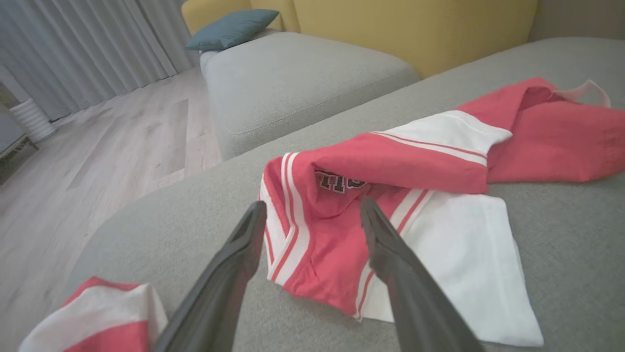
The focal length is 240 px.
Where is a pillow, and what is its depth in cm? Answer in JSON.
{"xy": [231, 30], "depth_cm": 136.8}
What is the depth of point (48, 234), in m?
1.011
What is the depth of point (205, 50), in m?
1.514
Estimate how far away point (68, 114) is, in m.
2.841
